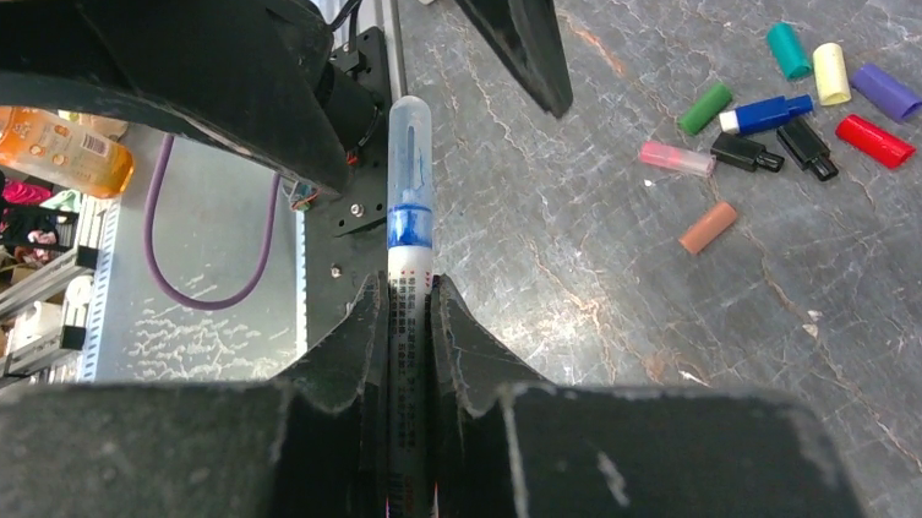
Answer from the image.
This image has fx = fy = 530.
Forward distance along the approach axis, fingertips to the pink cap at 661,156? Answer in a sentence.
In the gripper's forward direction, the gap from the tips to the pink cap at 661,156 measures 14.2 cm.
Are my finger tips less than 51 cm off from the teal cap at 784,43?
Yes
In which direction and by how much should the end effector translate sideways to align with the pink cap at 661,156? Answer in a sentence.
Measured sideways from the fingers, the position of the pink cap at 661,156 is 14.1 cm to the right.
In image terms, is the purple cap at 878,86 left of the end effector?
No
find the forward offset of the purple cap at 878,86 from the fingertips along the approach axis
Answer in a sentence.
The forward offset of the purple cap at 878,86 from the gripper's fingertips along the approach axis is 13.2 cm.
